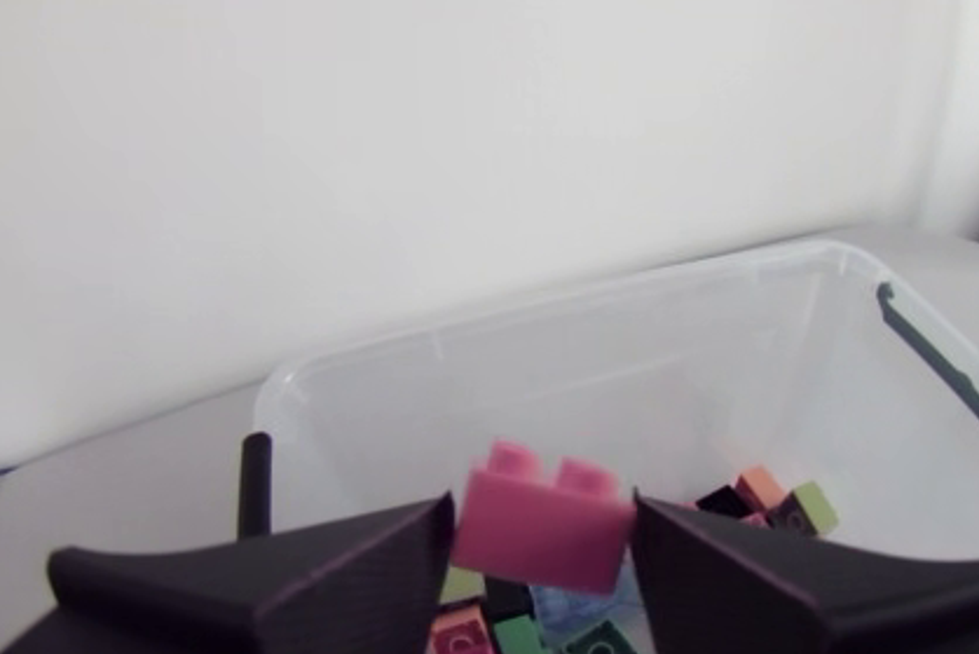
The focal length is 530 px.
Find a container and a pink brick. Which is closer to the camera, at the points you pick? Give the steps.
Container: pixel (938, 371), depth ≈ 19.4 cm
Pink brick: pixel (544, 507), depth ≈ 10.4 cm
Comparison: 10.4 < 19.4
Closer: pink brick
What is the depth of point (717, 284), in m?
0.218
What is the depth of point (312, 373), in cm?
18.3
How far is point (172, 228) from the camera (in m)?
0.335
